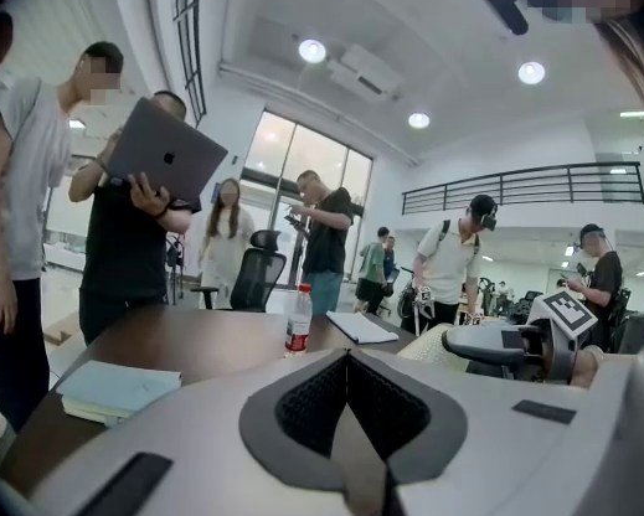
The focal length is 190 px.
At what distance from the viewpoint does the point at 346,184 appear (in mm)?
4894

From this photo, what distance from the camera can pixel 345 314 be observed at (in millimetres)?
1002

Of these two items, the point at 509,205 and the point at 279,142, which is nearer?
the point at 509,205

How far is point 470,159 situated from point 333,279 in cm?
496.1

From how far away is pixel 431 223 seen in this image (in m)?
4.425

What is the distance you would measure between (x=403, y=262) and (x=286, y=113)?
5.195m

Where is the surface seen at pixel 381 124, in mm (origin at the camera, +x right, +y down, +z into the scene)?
(1539, -3663, 4295)

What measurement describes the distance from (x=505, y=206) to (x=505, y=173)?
2.549 ft

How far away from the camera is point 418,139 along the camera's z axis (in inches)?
178.69

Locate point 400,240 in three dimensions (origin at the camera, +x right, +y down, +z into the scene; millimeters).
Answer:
(2397, -560, 5430)

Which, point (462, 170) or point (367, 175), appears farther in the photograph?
point (367, 175)

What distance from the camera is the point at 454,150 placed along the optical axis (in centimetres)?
392.9

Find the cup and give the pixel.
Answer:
[426, 344]

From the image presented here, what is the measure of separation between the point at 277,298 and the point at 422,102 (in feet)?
18.890

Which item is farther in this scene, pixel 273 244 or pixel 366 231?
pixel 366 231

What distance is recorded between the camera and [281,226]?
4309mm

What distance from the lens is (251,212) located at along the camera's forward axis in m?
3.987

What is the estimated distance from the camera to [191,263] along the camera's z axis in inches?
123.93
